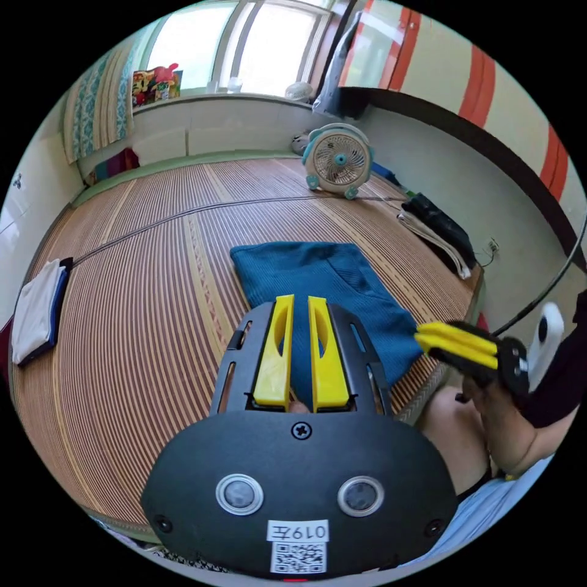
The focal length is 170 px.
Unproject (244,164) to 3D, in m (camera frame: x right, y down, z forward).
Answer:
(-0.394, -0.988, 1.014)

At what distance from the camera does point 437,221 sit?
67.7 cm

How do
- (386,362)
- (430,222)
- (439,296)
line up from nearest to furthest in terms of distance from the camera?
(386,362)
(439,296)
(430,222)

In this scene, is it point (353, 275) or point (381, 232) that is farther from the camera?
point (381, 232)

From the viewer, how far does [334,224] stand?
649 mm

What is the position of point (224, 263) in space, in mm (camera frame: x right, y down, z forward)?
(-193, -90, 424)

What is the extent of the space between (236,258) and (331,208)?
0.564 m

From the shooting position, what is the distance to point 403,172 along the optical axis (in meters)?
1.326

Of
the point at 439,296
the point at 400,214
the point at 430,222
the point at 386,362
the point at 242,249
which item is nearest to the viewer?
the point at 386,362

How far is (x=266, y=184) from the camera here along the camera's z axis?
79.9cm

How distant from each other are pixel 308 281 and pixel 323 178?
2.425 ft

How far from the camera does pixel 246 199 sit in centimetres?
65.7

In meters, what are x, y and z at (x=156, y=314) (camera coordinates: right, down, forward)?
(-0.318, 0.038, 0.306)

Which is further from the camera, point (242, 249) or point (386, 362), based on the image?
point (242, 249)

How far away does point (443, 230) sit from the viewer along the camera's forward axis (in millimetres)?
680

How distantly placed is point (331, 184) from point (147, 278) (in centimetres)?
95.1

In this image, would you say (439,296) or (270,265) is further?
(439,296)

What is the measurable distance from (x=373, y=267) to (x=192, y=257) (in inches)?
22.23

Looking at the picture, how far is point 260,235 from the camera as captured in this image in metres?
0.519

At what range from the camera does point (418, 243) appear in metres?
0.755

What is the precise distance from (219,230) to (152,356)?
41.7 cm

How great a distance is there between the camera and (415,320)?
0.451 m

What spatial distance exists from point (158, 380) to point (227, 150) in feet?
6.573
